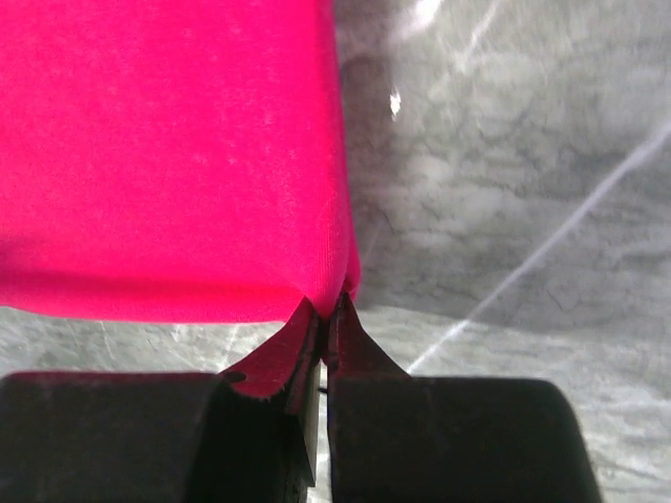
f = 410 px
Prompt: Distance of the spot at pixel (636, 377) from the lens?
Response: Roughly 13.3 cm

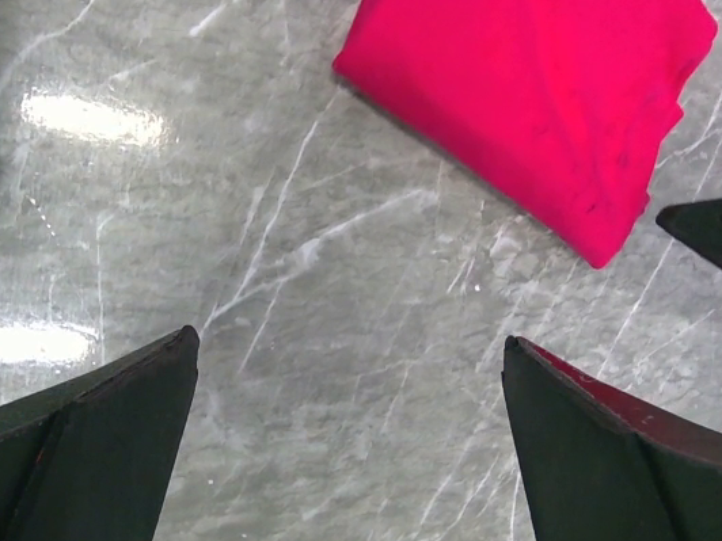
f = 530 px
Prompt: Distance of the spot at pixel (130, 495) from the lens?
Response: Roughly 10.9 cm

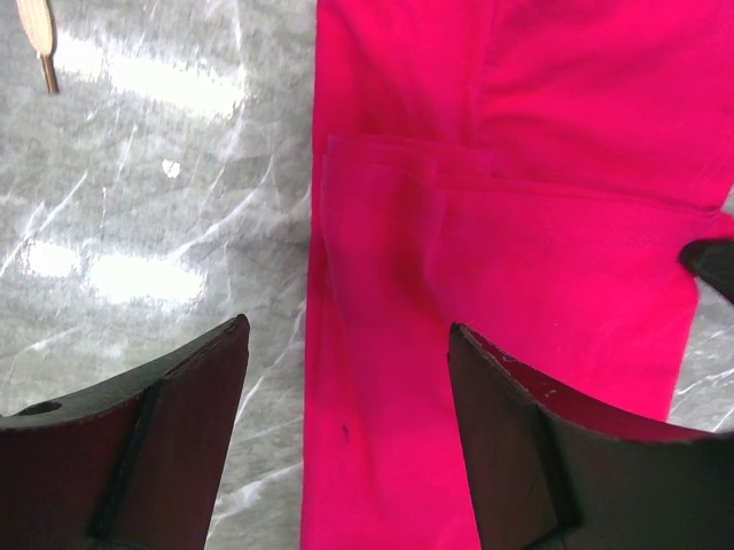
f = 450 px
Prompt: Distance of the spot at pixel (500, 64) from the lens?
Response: Roughly 19.8 cm

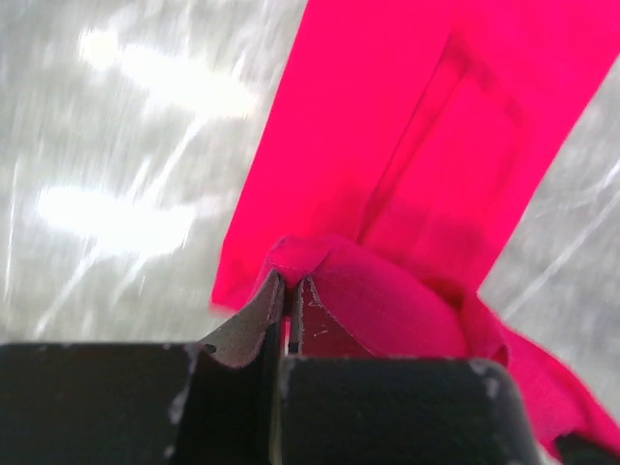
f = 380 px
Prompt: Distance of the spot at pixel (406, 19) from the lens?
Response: Roughly 25.8 cm

